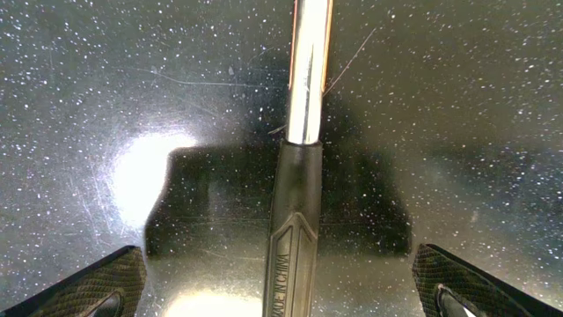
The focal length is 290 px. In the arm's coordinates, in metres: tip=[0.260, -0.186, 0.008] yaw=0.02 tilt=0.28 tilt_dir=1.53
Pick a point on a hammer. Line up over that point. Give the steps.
Hammer: at (297, 202)
Going straight down, the gripper lands at: (280, 249)
Error right in the image: about 0.004 m
Error up in the image: about 0.021 m
Image right, in the arm's axes = (cos(yaw), sin(yaw)) = (cos(0.02), sin(0.02)) = (1.000, 0.020)
Image up, in the arm's axes = (-sin(yaw), cos(yaw)) = (-0.020, 1.000)
Move = error right * image right + error up * image up = 0.004 * (1.000, 0.020) + 0.021 * (-0.020, 1.000) = (0.004, 0.021) m
Target = tip + move = (0.260, -0.186) + (0.004, 0.021) = (0.264, -0.165) m
Distance to move = sqrt(0.004^2 + 0.021^2) = 0.021 m
Lined up to begin with (within 0.02 m)? 0.021 >= 0.02, so no
